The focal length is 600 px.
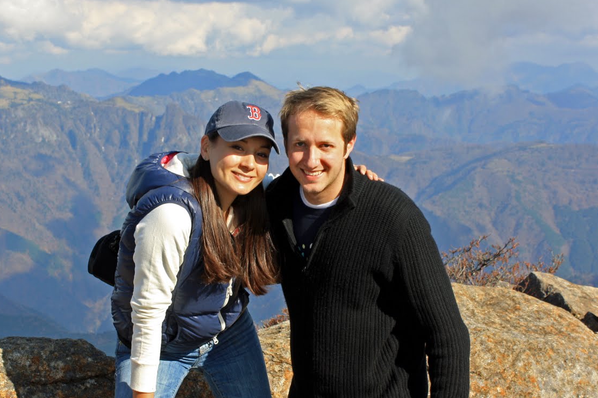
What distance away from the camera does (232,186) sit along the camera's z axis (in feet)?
16.4

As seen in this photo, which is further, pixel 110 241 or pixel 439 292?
pixel 110 241

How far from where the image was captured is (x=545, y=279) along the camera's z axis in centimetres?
1021

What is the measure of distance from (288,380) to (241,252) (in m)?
2.97

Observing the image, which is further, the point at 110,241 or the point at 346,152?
the point at 110,241

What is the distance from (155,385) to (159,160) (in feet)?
6.35

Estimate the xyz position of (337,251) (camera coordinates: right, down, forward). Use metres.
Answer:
(0.30, 0.41, 4.70)

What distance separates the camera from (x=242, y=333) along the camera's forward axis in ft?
18.9

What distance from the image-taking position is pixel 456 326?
4528mm

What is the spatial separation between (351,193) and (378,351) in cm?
125

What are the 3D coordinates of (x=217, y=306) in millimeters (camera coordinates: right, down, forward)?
(-727, 959, 5293)

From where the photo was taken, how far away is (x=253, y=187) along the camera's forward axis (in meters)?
5.14

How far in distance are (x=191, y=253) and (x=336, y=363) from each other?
1.45 m

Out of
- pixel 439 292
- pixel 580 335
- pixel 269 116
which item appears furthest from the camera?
pixel 580 335

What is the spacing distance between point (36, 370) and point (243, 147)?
3.62 m

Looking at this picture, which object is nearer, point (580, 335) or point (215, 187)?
point (215, 187)

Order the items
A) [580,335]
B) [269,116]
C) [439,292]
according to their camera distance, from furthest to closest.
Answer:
[580,335] → [269,116] → [439,292]

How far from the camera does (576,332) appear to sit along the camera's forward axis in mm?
8135

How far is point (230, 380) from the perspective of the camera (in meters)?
5.66

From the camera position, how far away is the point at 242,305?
18.8ft

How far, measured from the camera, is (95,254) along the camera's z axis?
18.9 feet

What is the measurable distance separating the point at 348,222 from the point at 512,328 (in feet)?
13.9

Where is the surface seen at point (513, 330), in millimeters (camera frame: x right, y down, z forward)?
(2745, 1696, 7837)
